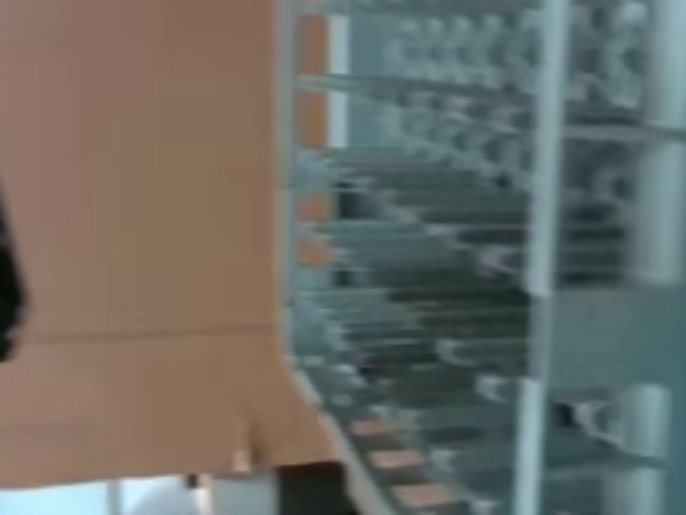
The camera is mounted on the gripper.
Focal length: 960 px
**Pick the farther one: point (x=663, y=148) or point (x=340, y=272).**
Point (x=340, y=272).

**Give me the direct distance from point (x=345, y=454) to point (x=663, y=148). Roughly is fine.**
36 centimeters.

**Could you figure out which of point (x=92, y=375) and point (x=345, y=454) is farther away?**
Point (x=92, y=375).

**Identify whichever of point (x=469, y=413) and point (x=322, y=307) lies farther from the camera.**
Point (x=322, y=307).

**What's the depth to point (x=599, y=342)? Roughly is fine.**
31 centimeters.

